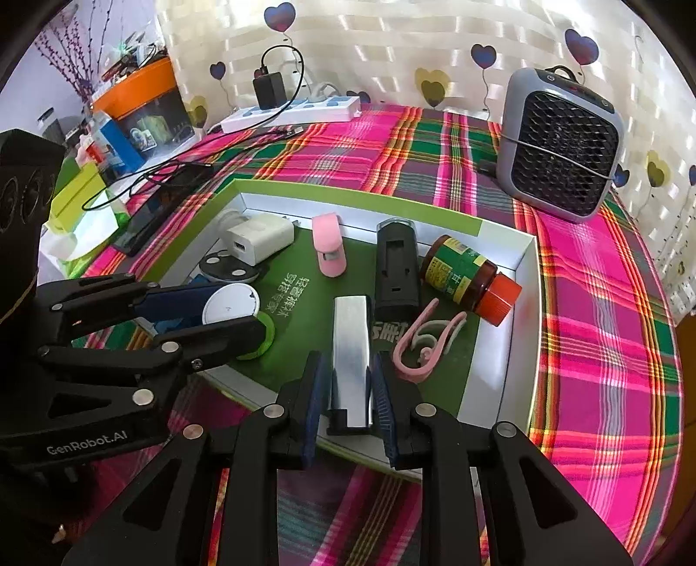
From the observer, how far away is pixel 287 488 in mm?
106

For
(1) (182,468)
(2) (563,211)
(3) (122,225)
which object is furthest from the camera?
(3) (122,225)

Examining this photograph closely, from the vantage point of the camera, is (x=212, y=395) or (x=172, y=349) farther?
(x=212, y=395)

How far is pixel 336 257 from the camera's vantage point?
6.40 inches

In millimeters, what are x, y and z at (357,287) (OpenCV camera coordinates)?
(7, -3, 168)

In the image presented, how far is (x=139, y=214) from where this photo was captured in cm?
26.2

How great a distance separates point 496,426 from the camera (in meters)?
0.065

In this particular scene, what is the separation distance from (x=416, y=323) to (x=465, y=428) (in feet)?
0.214

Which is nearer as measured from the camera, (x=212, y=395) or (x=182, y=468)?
(x=182, y=468)

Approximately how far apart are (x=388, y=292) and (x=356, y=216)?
0.072 m

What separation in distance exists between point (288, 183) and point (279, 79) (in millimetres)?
332

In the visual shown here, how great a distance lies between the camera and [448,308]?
0.149 m

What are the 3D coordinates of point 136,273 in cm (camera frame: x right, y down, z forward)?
(-21.1, -1.9, 20.9)

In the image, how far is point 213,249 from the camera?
20.6 centimetres

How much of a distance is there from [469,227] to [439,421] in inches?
4.90

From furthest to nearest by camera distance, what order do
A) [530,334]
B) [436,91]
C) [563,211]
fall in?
[436,91] → [563,211] → [530,334]

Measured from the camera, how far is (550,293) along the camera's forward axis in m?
0.150

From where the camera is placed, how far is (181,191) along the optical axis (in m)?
0.268

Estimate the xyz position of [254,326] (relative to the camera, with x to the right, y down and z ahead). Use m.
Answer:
(-0.042, 0.016, 0.118)

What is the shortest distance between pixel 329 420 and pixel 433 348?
61mm

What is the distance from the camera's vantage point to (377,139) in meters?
0.300

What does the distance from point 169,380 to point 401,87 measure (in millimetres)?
504

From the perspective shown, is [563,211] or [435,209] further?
[563,211]
